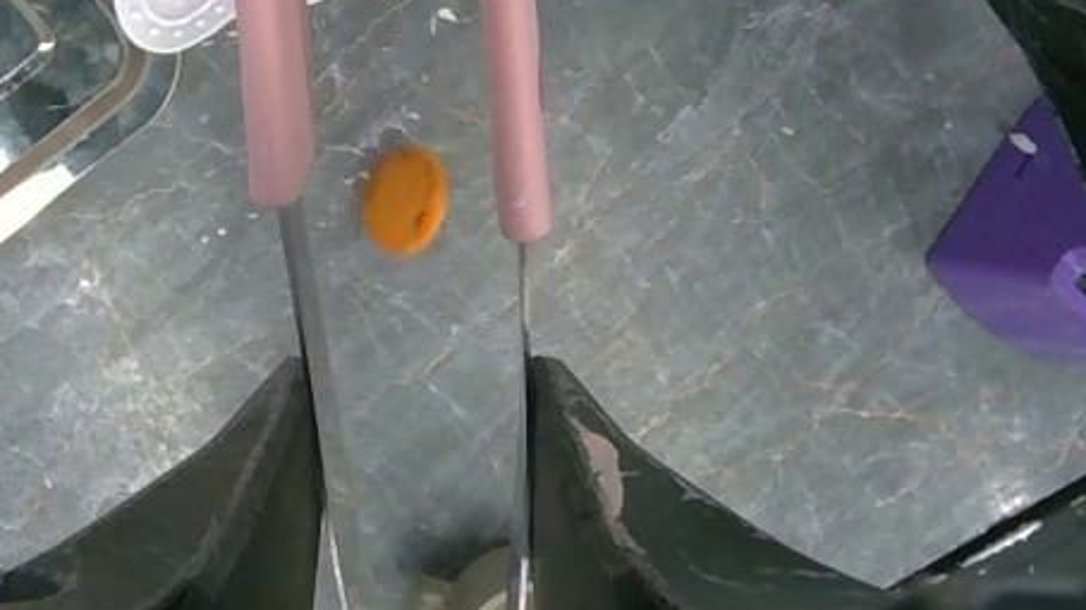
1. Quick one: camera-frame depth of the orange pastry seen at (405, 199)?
41.9 centimeters
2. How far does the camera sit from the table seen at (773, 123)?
45.0 centimeters
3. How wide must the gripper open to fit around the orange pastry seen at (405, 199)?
3.5 centimeters
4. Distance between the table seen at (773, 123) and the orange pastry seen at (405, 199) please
16.6 centimeters
